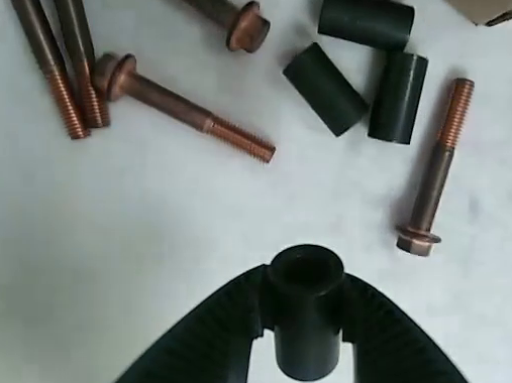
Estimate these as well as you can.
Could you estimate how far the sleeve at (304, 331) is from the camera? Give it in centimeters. 12.2
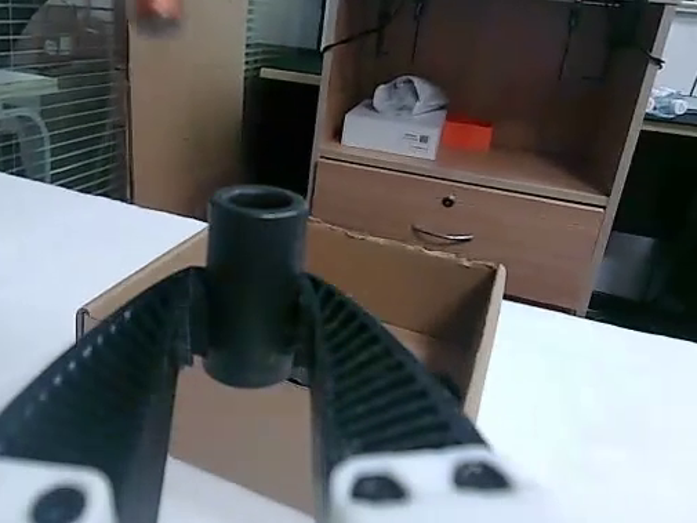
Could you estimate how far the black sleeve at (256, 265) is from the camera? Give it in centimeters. 11.7
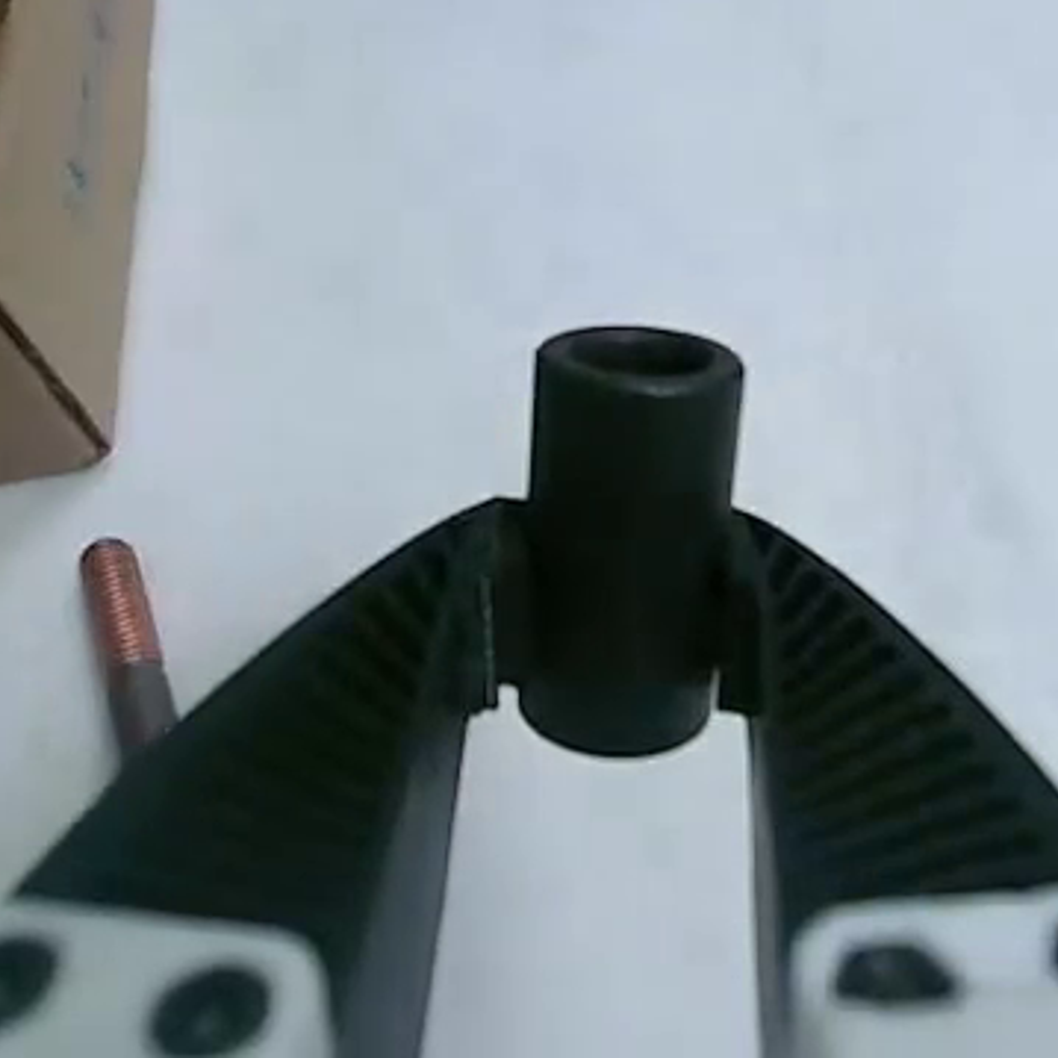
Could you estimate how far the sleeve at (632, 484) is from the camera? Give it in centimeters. 12.5
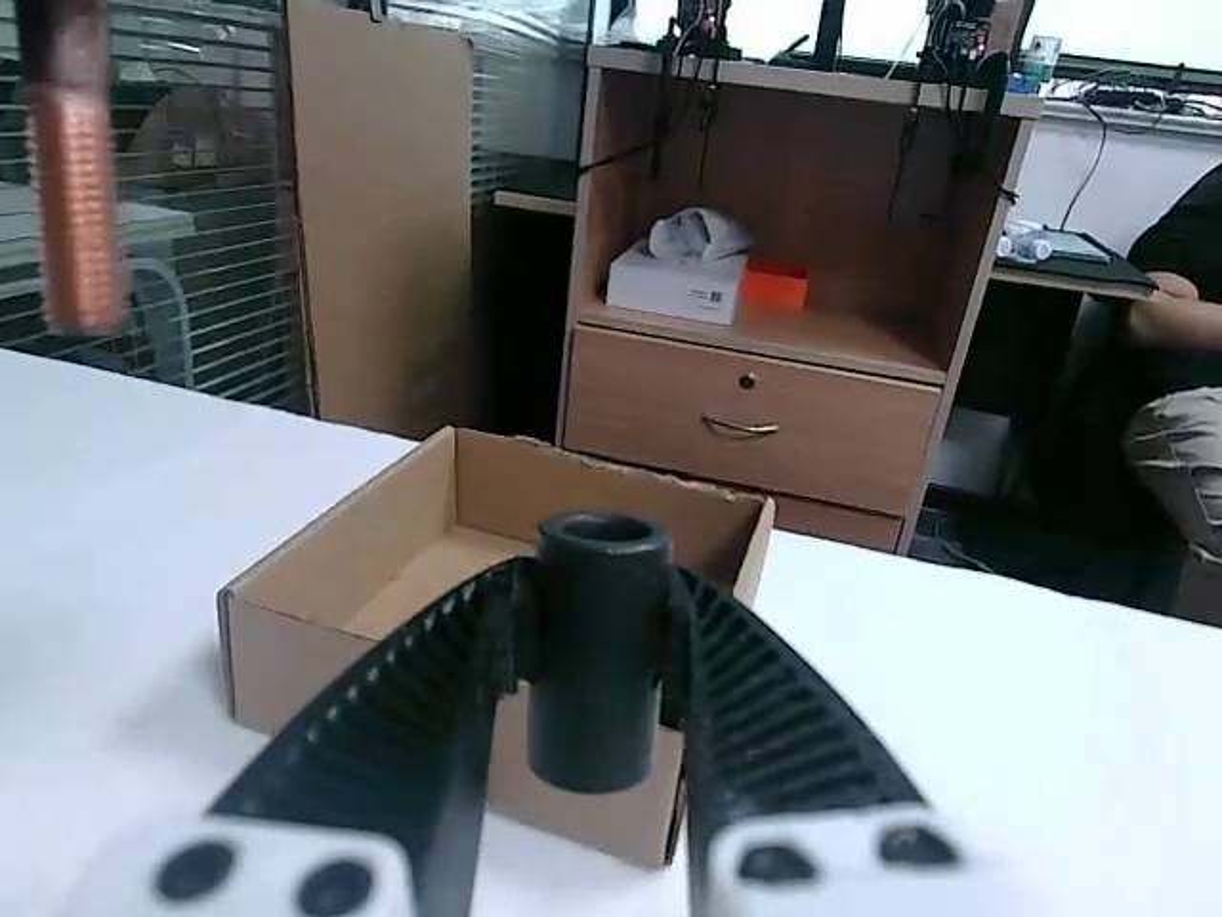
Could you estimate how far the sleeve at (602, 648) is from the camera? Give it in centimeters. 12.4
